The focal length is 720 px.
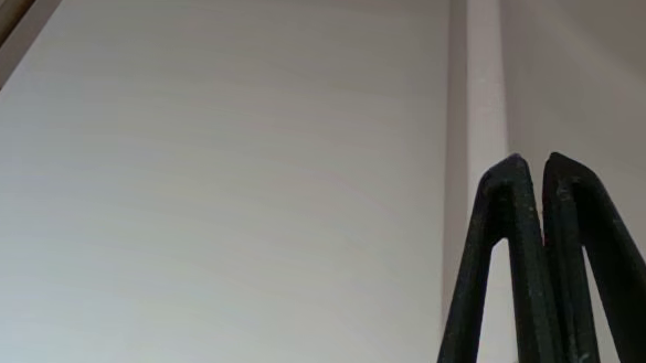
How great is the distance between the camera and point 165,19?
45.3 centimetres

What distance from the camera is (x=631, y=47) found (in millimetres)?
431

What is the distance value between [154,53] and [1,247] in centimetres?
14.2

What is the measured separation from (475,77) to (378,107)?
0.097 metres

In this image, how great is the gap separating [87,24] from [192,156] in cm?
13.1

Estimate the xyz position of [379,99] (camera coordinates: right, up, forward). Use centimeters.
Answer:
(3.2, 4.4, 39.3)

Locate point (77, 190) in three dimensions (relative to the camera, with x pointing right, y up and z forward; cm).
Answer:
(-10.9, -0.5, 35.7)

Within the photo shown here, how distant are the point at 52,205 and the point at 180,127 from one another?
0.070 metres

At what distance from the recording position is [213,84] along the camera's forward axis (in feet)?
1.337

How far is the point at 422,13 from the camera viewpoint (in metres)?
0.449

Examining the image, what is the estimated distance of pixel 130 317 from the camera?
30.5 centimetres

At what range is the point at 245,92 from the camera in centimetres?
40.2

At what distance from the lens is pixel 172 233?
1.097 ft

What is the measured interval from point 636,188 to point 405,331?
0.646ft

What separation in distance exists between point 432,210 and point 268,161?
8.4 cm

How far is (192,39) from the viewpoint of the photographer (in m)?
0.438

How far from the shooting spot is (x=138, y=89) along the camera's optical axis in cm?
40.7

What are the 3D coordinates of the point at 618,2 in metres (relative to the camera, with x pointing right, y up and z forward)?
(0.180, 0.110, 0.418)

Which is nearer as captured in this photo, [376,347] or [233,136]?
[376,347]
